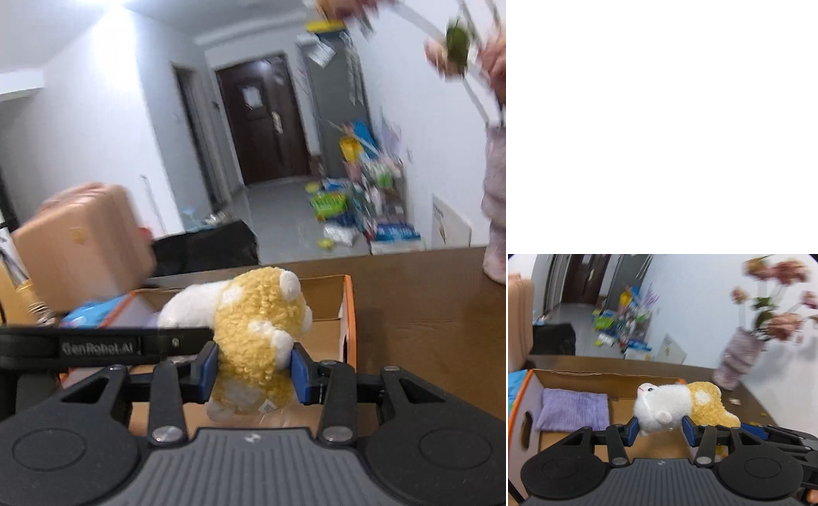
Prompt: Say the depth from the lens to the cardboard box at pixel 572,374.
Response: 23.1 cm

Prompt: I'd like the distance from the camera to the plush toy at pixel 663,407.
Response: 13.8 cm

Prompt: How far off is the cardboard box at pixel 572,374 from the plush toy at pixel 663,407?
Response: 19.7 cm

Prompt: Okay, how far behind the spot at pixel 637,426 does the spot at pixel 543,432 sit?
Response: 5.1 cm

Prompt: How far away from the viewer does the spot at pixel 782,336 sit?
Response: 25.9 cm

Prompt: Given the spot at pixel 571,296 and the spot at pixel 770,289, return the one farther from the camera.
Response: the spot at pixel 571,296

